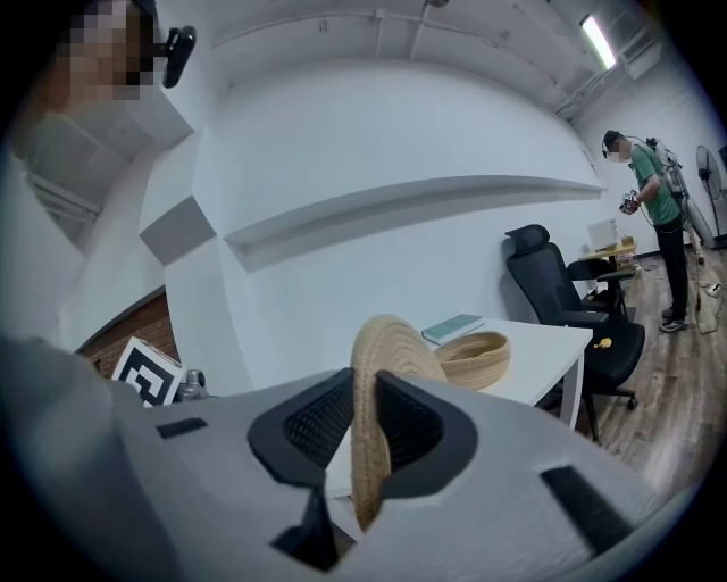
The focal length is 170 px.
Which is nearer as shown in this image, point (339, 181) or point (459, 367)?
point (459, 367)

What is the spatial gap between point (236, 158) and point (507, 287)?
5.732 feet

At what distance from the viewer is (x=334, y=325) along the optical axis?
2.644ft

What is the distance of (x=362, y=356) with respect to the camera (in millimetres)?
117

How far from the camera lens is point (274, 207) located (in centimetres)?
66.0

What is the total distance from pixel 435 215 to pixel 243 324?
3.688ft

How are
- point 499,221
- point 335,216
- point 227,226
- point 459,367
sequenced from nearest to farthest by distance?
point 459,367 < point 227,226 < point 335,216 < point 499,221

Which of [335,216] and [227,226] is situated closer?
[227,226]

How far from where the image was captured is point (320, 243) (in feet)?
2.725

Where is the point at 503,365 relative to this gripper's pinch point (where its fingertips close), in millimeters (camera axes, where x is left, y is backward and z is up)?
(-349, -228, -142)

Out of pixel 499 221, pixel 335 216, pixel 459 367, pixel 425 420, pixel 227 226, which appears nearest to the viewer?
pixel 425 420

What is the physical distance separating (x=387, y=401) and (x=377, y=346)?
0.137 ft

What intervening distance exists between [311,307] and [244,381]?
44.0 centimetres

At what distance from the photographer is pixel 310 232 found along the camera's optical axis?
2.725 ft

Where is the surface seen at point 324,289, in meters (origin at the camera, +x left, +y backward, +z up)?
(0.199, -0.816, -0.013)

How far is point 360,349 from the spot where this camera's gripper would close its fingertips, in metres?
0.016

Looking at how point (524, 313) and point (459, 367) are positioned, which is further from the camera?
point (524, 313)

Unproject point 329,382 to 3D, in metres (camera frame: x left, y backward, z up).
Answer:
(0.020, -0.088, -0.054)

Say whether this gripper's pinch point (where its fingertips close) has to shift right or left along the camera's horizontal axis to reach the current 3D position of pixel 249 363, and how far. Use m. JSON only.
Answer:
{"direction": "left", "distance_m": 0.471}

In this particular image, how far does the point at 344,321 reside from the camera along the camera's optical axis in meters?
0.812

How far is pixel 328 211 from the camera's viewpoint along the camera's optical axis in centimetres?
79.5

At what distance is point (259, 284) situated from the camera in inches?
31.02

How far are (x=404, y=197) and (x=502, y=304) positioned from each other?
34.58 inches

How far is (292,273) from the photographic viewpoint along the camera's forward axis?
2.650 feet

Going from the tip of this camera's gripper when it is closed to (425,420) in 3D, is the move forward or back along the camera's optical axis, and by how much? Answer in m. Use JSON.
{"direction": "back", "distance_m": 0.045}

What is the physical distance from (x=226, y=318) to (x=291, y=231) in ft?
1.690

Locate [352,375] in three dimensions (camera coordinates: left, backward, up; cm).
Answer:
(0.8, -10.4, -5.8)
